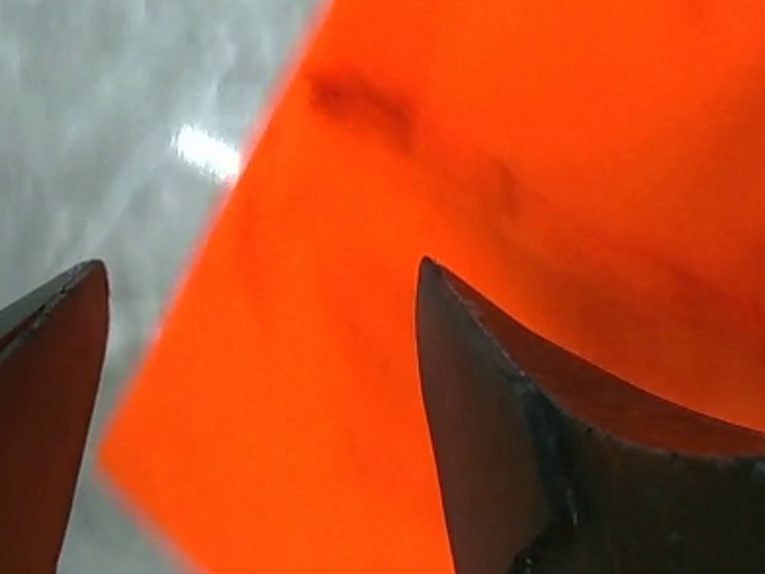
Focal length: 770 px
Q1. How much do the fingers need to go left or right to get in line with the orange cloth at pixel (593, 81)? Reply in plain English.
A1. Seen from the wrist camera, the orange cloth is offset from the fingertips by 3.1 in right.

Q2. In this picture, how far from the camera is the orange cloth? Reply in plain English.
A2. The range from the camera to the orange cloth is 7.3 in.

